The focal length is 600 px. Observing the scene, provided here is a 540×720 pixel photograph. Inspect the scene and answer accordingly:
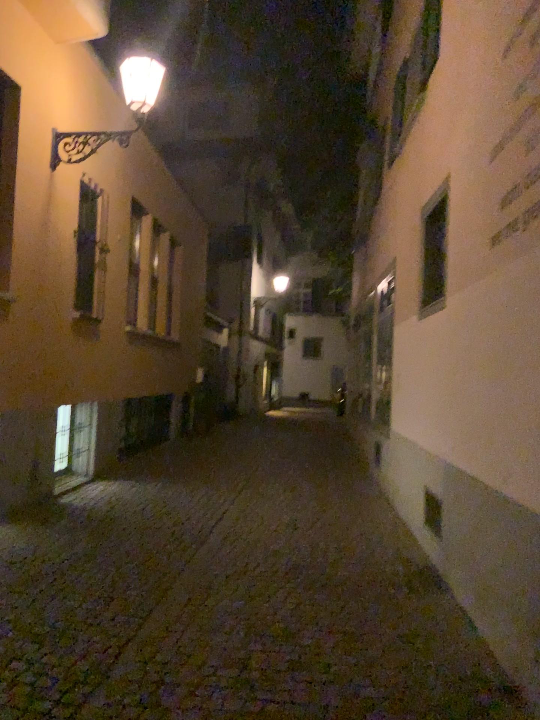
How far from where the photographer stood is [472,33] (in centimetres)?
443

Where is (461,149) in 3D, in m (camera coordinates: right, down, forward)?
(1.47, -1.55, 4.57)

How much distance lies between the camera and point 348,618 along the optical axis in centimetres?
371

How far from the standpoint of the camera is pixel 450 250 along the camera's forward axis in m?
4.76

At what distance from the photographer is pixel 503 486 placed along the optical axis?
10.7 ft

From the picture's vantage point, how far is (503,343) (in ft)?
11.2

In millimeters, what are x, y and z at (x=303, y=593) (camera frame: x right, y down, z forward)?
(239, 1654, 4109)

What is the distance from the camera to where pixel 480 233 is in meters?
3.91

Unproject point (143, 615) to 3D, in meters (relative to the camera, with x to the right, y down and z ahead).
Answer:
(-0.77, 1.63, 3.70)

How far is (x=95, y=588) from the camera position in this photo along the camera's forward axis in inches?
161

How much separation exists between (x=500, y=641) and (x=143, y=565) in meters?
2.61

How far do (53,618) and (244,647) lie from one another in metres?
1.18

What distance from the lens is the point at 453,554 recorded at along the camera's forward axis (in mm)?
4223

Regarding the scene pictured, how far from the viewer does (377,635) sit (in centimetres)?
349
